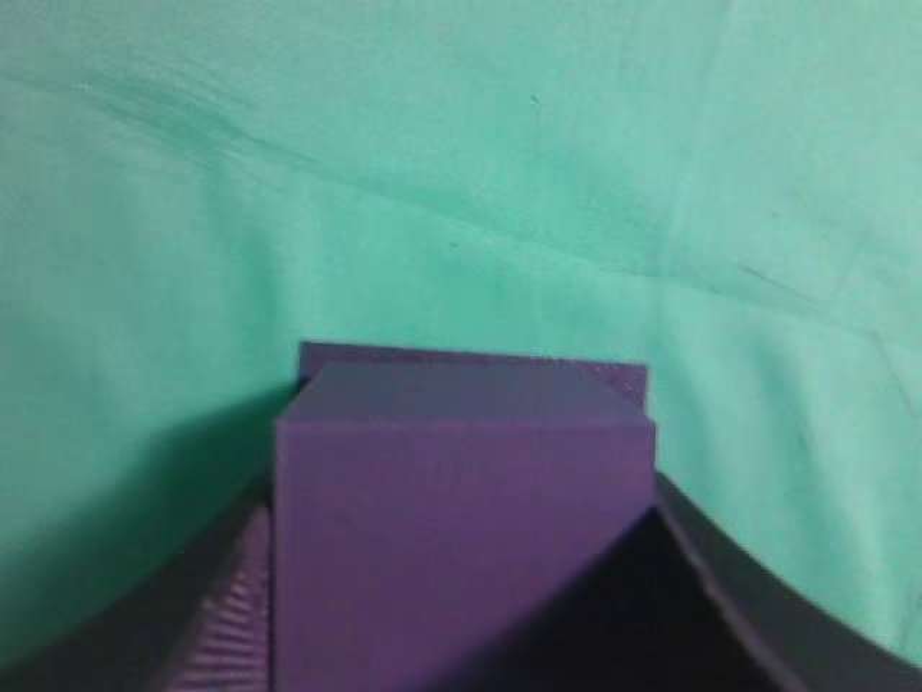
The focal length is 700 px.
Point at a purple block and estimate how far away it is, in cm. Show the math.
Position in the image: (447, 493)
Opposite edges: (275, 527), (627, 527)
Size in the image = 627 - 275 = 352 px
Real size: about 5.0 cm
Depth = focal length * real size / size in the image = 700 * 5.0 / 352 = 9.9 cm
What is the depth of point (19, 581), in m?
0.251
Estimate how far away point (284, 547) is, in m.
0.096
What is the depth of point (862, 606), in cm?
22.6
